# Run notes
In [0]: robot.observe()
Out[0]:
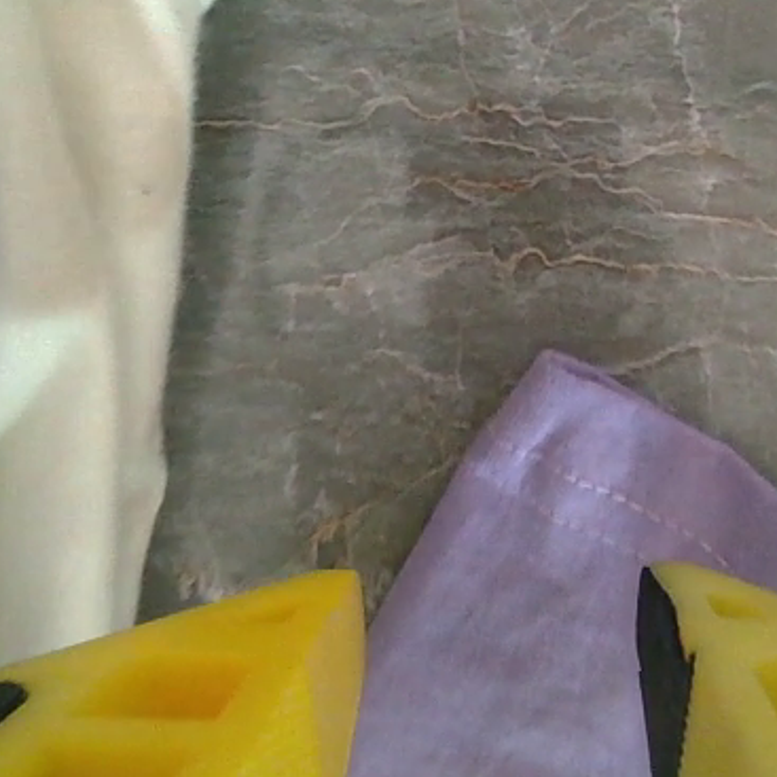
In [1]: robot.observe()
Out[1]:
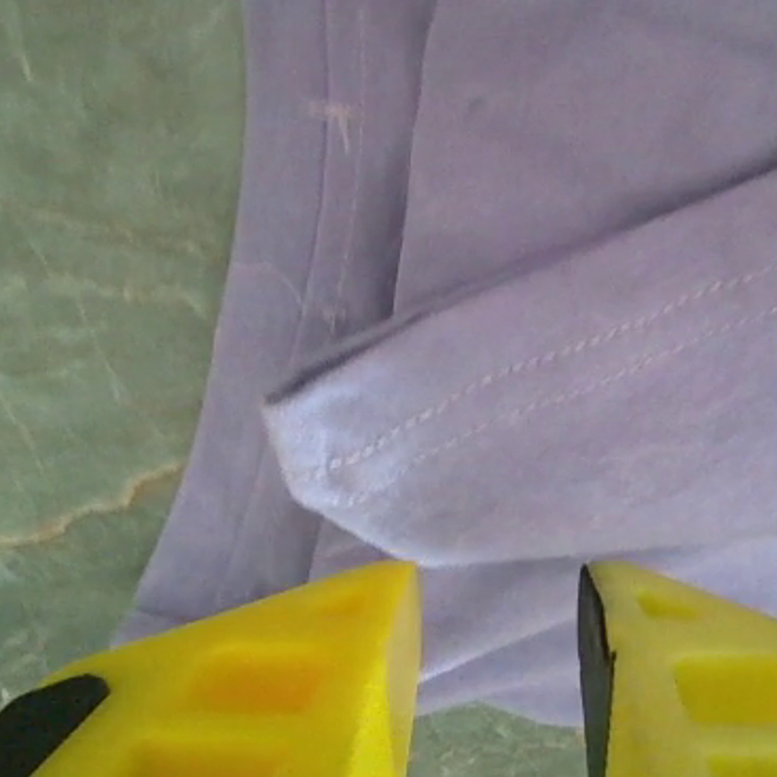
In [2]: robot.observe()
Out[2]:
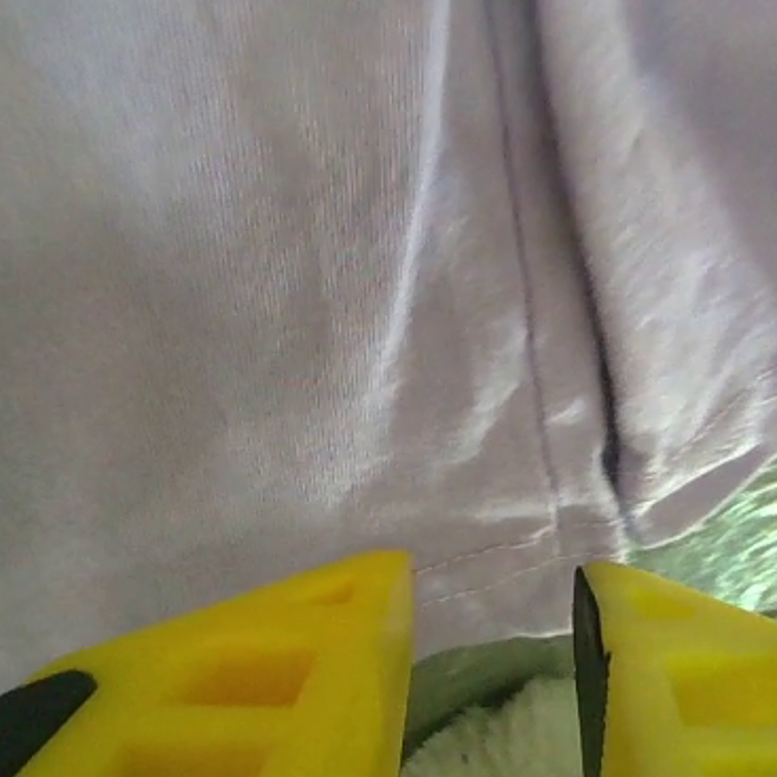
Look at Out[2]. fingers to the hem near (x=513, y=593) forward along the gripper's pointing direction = 4 cm.
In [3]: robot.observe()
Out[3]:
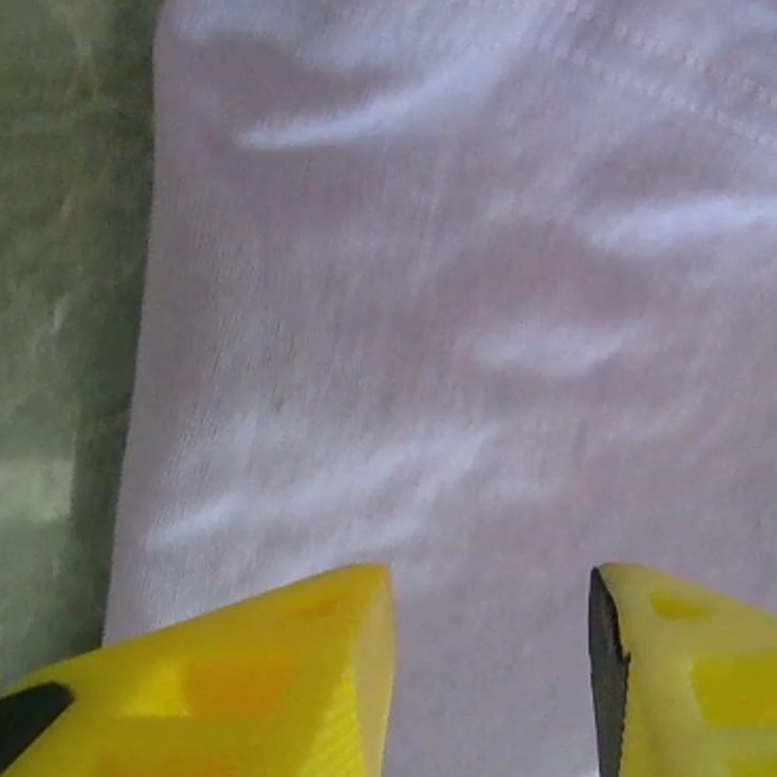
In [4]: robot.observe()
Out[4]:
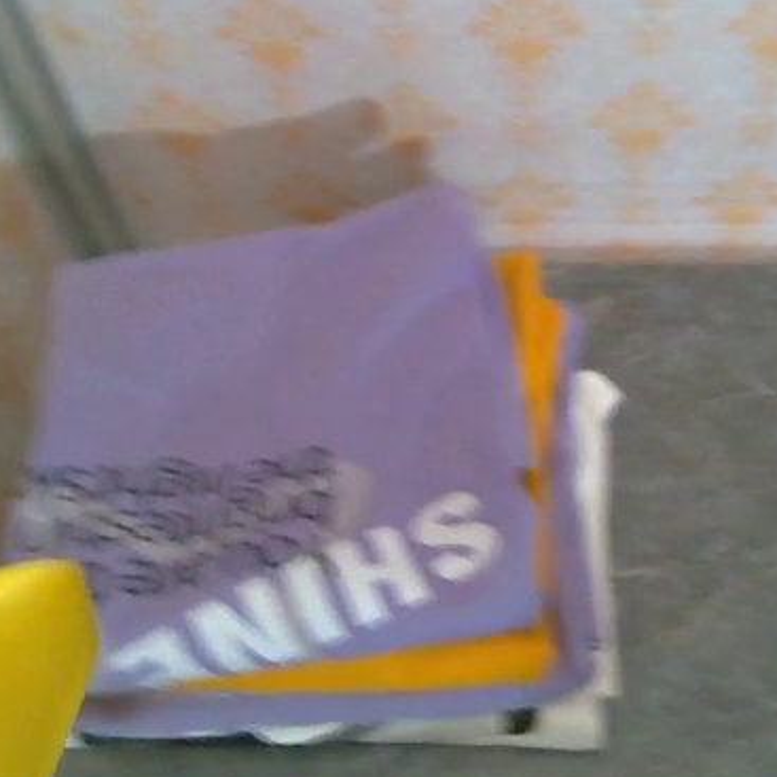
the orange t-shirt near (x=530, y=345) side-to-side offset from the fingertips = Right by 2 cm.
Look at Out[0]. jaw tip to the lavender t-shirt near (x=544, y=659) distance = 3 cm.
